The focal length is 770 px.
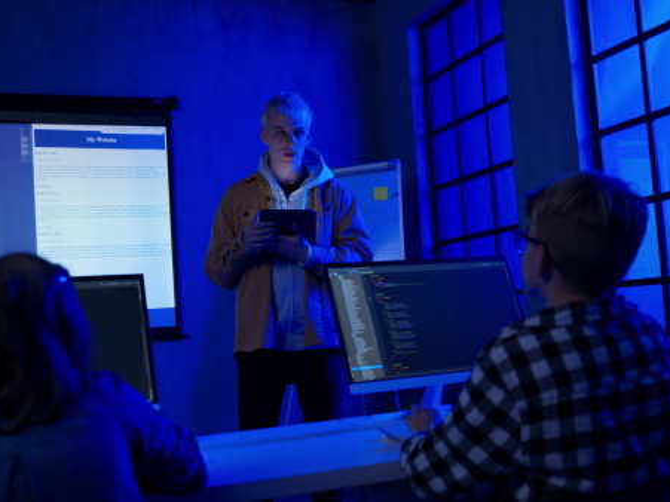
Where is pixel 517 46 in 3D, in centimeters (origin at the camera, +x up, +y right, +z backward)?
(101, 90, -379)

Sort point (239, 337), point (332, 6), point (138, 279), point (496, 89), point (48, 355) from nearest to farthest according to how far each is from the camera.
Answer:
point (48, 355)
point (138, 279)
point (239, 337)
point (496, 89)
point (332, 6)

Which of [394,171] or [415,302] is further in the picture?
[394,171]

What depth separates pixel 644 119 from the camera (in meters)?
3.25

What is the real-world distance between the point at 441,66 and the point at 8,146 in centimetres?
253

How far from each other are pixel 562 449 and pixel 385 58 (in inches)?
166

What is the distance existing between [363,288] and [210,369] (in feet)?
9.32

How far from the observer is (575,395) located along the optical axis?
1119 mm

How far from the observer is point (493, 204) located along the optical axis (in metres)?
4.22

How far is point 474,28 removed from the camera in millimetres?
4345

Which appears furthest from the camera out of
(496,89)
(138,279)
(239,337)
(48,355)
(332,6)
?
(332,6)

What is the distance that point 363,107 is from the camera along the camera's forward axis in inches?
200

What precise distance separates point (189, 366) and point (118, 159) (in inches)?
49.8

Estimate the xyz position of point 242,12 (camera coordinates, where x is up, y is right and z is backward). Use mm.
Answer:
(1493, -576, -4845)

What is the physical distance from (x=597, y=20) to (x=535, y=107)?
0.47m

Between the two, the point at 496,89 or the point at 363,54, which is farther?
the point at 363,54

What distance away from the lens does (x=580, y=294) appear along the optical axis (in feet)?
4.05

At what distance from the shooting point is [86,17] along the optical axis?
450cm

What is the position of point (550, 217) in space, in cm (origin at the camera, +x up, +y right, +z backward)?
(5, 35, -124)

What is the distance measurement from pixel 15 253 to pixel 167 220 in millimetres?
3384

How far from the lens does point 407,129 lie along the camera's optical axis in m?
4.80

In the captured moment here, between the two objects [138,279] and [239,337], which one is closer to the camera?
[138,279]

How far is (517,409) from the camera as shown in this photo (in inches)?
44.3
